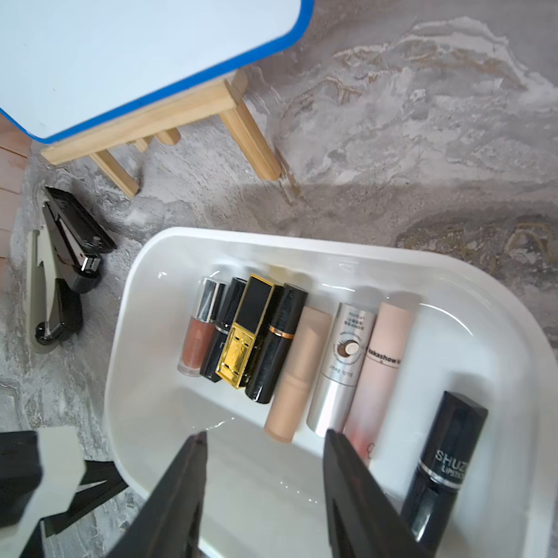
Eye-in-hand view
Question: For the tool to point directly at the black lipstick, does it move up or down in the camera picture? Reply in plain English.
Answer: From the wrist cam's viewpoint, getting the tool on the black lipstick means going down.

Question: remaining gripper advance to the black lipstick? (in mm) Reply in plain English.
Answer: In the gripper's forward direction, the gap from the tips to the black lipstick measures 37 millimetres.

Question: How far forward is the box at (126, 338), measured from the fingertips along where the gripper points? (in mm) Reply in plain English.
Answer: The fingertips would draw even with the box after a forward move of 124 millimetres.

Question: Would you say the box is left or right of the gripper? Reply in plain English.
Answer: For alignment with the box, the direction of travel is left.

Question: Relative to my gripper, is the black lipstick on the left or the right? Reply in plain English.
Answer: To line up with the black lipstick, the gripper must shift right.

